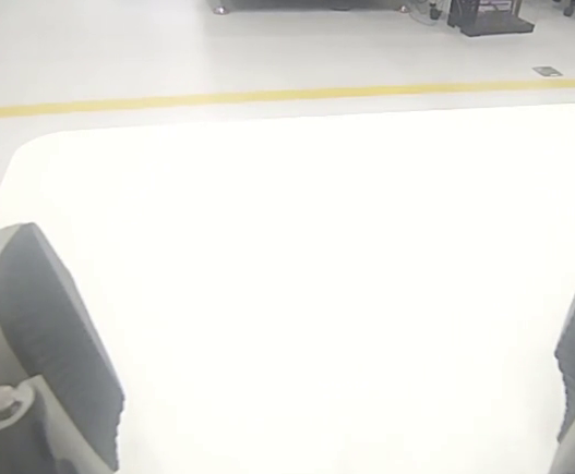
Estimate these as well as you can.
<question>Point x=263, y=194 is how far from point x=28, y=360, in cm? Roughly is fine.</question>
<answer>44</answer>
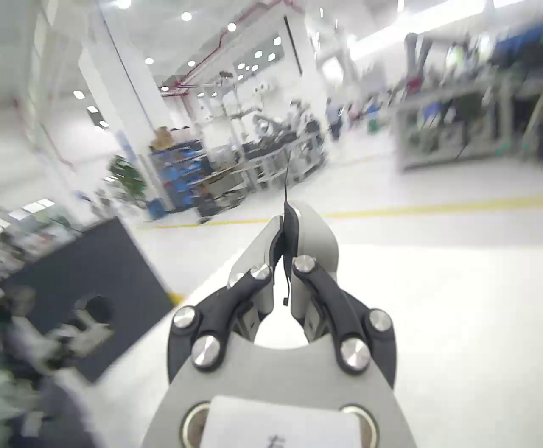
<question>Point x=262, y=35 is how far from point x=165, y=427, in cm? Roughly is fine.</question>
<answer>664</answer>
